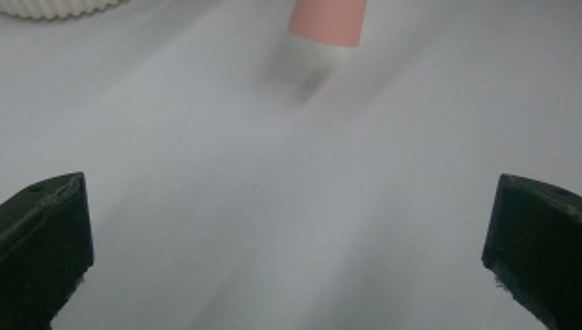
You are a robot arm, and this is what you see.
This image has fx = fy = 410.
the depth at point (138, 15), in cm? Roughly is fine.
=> approximately 22 cm
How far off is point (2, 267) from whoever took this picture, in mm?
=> approximately 57 mm
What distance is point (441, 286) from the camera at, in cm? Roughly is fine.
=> approximately 15 cm
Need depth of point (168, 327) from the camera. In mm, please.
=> approximately 128 mm
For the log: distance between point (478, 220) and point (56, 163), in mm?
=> approximately 170 mm
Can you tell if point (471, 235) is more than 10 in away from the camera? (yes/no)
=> no
